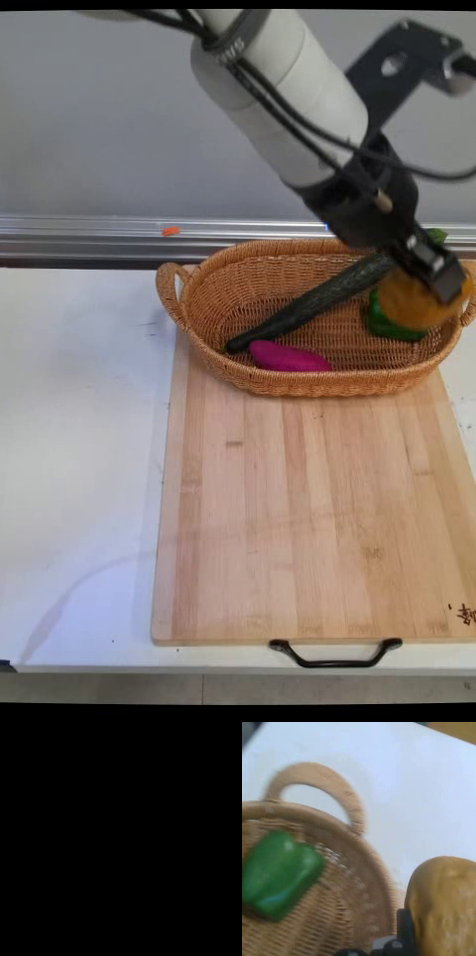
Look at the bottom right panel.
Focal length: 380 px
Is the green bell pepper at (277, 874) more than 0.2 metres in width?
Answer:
no
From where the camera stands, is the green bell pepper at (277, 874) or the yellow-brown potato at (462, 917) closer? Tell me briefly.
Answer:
It's the yellow-brown potato.
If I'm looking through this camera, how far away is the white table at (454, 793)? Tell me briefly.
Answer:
The camera is 0.497 metres from the white table at (454, 793).
